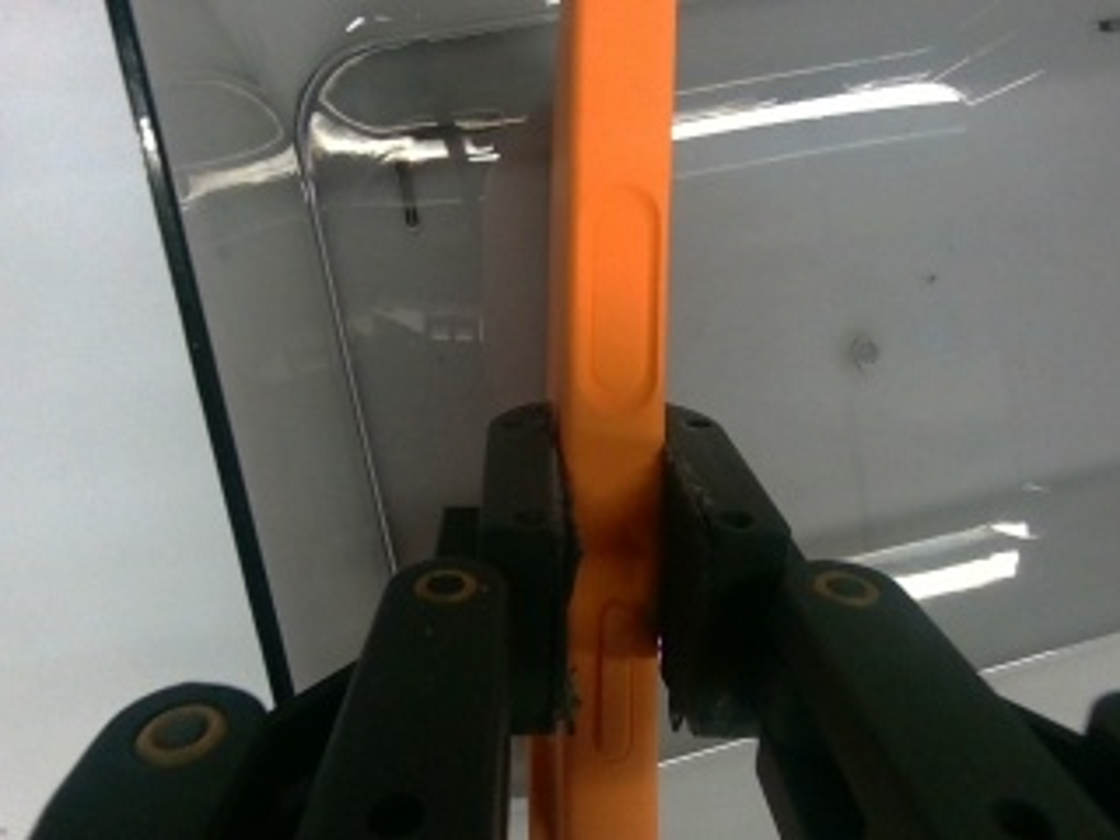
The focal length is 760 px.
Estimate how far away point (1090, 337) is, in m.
0.182
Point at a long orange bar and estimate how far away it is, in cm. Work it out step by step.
Pixel: (617, 43)
Endpoints: (558, 418), (663, 421)
Size in pixels = sqrt((663 - 558)^2 + (421 - 418)^2) = 105 px
Actual size ≈ 1.2 cm
Depth = focal length * actual size / size in pixels = 760 * 1.2 / 105 = 8.7 cm
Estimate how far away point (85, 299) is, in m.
0.151
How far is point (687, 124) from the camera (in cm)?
16.5
